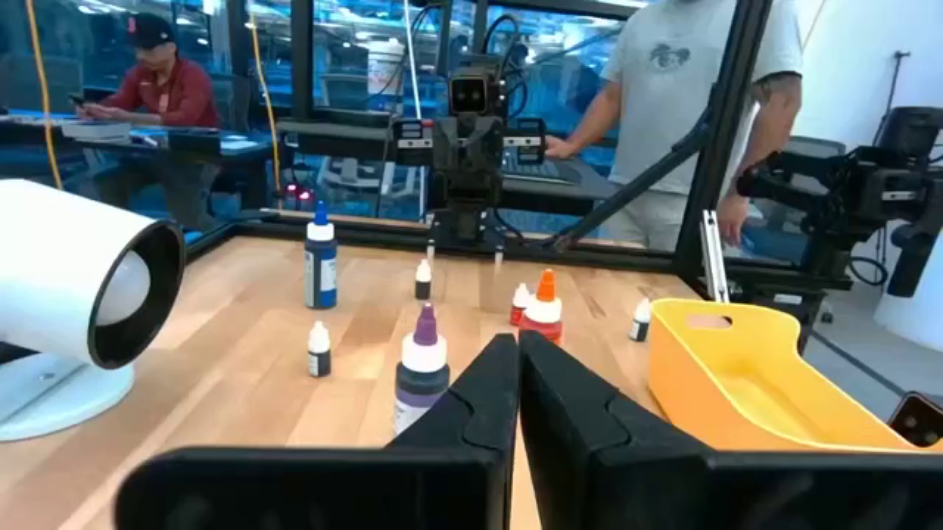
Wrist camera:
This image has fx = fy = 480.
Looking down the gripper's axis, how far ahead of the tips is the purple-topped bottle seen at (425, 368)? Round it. About 6 in
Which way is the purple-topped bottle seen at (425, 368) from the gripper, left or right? Left
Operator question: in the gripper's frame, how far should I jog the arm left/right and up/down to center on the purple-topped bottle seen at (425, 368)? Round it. Left by 2 in and down by 4 in
